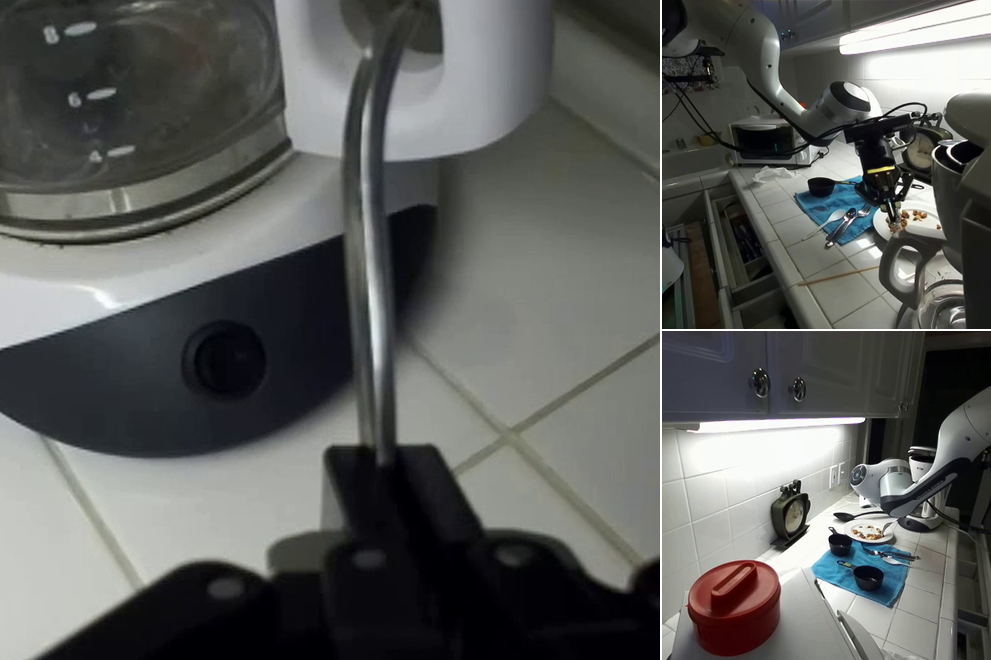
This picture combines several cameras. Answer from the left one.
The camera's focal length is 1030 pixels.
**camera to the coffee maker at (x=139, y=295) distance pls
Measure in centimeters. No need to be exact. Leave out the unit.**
28

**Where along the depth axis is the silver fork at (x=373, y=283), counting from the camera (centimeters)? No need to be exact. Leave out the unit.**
18

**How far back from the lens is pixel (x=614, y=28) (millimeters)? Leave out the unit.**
536

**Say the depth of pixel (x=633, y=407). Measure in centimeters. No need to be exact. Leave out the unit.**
30

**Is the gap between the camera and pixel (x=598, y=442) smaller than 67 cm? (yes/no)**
Yes

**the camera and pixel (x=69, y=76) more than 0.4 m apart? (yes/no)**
No

